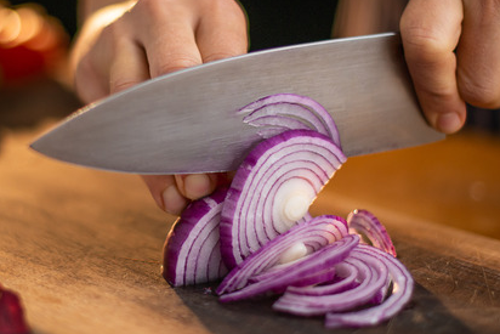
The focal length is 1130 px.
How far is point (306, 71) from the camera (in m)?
0.560
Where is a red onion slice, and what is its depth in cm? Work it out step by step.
Location: (296, 271)
Edge pixels: (220, 300), (357, 244)
Size in pixels = √((357 - 220)² + (300 - 244)²) = 148 px
Real size ≈ 6.7 cm
Distance = focal length × real size / size in pixels = 1130 × 6.7 / 148 = 51.2 cm
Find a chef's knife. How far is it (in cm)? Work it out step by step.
Location: (231, 85)
Edge pixels: (34, 143), (409, 81)
Size in pixels = √((409 - 34)² + (143 - 81)²) = 380 px
Real size ≈ 18.5 cm
Distance = focal length × real size / size in pixels = 1130 × 18.5 / 380 = 55.0 cm
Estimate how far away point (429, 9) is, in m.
0.542
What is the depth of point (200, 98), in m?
0.544
